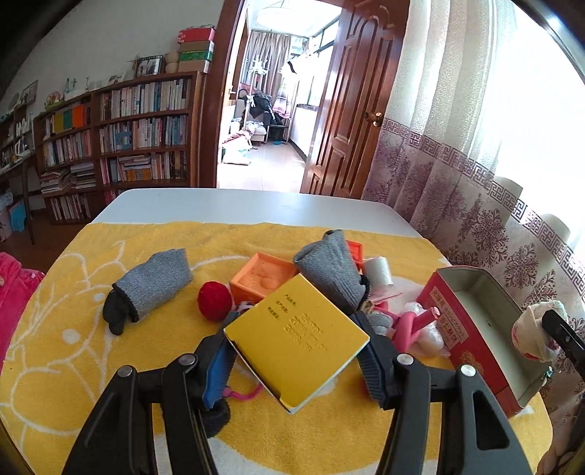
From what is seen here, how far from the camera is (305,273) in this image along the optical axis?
211 mm

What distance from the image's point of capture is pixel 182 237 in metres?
0.338

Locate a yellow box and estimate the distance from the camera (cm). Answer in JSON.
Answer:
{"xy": [296, 338], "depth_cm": 8.3}

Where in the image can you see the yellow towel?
(73, 329)

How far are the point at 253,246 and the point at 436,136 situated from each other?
1.799 ft

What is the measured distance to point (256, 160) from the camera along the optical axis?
3147mm

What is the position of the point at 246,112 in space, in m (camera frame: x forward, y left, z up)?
(3.301, 0.880, 2.556)

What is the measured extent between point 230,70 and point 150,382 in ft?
6.116

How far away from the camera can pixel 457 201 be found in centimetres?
45.8

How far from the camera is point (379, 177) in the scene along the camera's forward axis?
790 mm

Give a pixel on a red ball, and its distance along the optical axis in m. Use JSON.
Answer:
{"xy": [215, 300], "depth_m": 0.212}

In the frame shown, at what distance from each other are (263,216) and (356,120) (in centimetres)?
97.3

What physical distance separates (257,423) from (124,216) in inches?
17.64

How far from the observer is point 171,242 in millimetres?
322

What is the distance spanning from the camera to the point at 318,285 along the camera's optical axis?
0.226m

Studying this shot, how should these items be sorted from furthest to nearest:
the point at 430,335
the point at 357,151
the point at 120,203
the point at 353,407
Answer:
the point at 357,151, the point at 120,203, the point at 430,335, the point at 353,407

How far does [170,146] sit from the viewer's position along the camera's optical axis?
119.9cm

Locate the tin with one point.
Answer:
(479, 329)

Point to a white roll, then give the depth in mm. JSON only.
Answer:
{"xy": [378, 270], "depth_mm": 265}

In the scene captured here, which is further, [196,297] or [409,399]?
[196,297]

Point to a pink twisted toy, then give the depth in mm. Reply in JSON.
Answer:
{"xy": [413, 323], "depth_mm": 217}

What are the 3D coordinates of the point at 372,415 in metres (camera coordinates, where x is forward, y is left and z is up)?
(0.166, -0.073, -0.150)

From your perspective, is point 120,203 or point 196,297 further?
point 120,203
